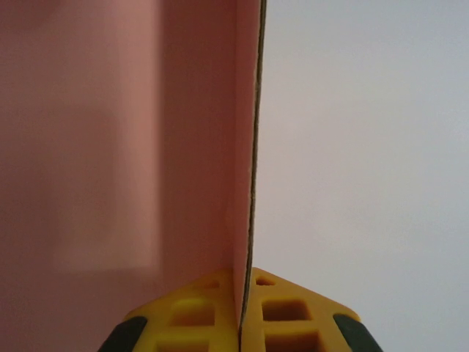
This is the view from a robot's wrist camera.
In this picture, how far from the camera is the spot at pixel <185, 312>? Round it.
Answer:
3 inches.
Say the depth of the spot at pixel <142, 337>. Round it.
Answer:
2 inches.
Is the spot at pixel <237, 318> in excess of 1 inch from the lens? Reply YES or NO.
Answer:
YES.
